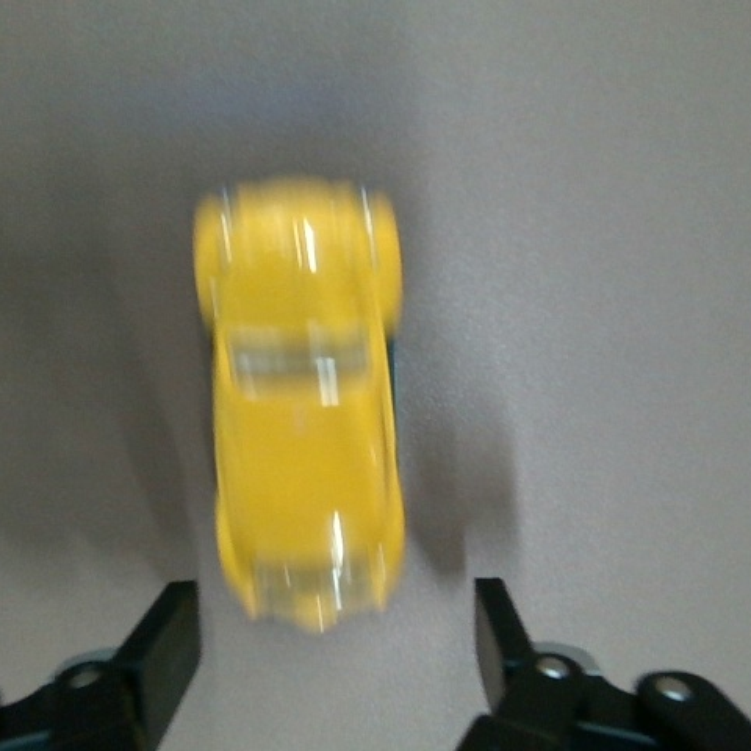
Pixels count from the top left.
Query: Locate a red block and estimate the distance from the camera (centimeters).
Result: Not in frame.
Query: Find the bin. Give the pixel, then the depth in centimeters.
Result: Bin not found.
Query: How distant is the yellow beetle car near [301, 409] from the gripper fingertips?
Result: 7.0 centimetres.
